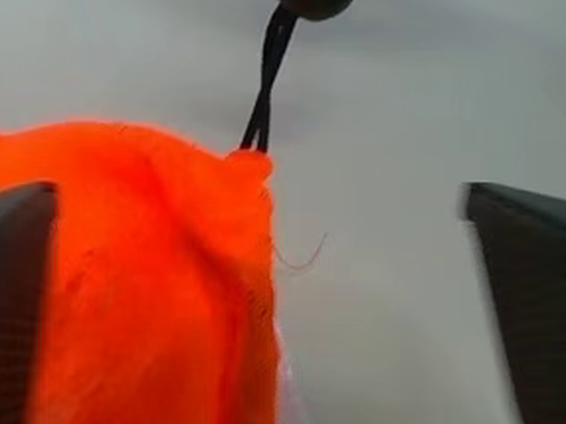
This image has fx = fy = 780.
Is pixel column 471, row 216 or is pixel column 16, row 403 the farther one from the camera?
pixel column 471, row 216
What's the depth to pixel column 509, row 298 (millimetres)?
98
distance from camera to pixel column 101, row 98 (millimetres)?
216
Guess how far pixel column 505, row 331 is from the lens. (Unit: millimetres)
99
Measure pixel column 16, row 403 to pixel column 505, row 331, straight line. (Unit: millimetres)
58
